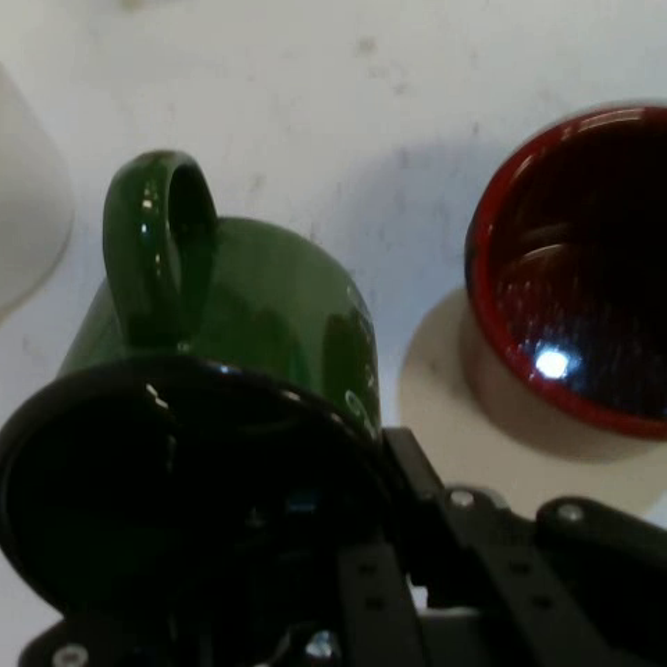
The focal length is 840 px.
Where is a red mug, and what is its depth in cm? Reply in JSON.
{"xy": [566, 239], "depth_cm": 30.3}
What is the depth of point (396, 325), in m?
0.322
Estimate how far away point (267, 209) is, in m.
0.346
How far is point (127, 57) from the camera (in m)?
0.386
